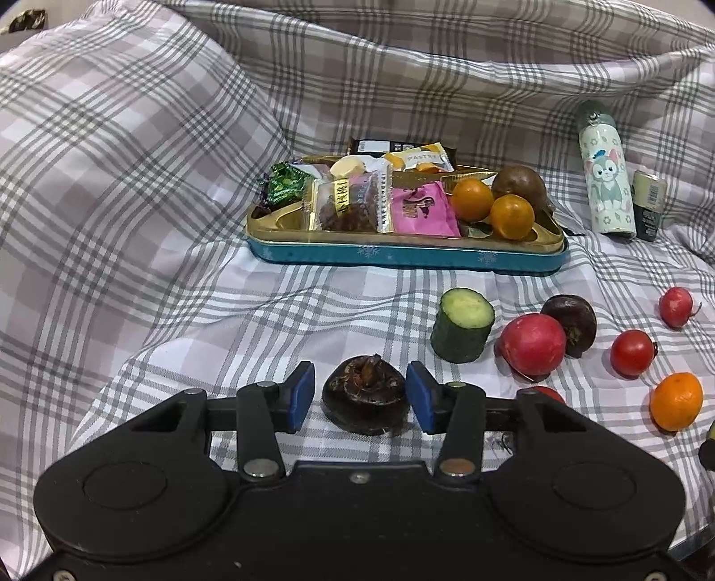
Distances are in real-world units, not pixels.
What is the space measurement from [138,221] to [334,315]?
0.584 feet

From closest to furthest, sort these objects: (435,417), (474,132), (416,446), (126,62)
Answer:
(435,417) < (416,446) < (126,62) < (474,132)

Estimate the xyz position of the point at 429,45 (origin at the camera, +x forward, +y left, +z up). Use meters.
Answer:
(0.333, -0.087, 0.313)

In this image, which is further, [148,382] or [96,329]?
[96,329]

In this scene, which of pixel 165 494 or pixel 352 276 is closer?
pixel 165 494

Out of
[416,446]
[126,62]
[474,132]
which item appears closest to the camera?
[416,446]

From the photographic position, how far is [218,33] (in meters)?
0.31

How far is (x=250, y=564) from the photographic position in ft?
0.12

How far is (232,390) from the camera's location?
17.7cm

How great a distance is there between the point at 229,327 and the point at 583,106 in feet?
1.61

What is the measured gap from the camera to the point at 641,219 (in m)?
0.33

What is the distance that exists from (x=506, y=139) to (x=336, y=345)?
0.38 m

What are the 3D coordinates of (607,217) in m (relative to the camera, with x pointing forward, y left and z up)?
(0.316, -0.299, 0.090)

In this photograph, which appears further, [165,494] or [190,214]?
[190,214]

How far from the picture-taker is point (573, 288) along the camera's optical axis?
239mm

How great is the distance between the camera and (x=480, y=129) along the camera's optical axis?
0.40 m

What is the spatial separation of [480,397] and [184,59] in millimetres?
417

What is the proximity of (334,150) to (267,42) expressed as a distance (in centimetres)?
17.7

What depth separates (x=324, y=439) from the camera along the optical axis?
0.513 ft

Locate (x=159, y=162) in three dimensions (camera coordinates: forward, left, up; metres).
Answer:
(0.241, 0.179, 0.115)

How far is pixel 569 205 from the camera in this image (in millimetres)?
384

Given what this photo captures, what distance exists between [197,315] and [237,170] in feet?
0.60

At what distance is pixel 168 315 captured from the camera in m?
0.24
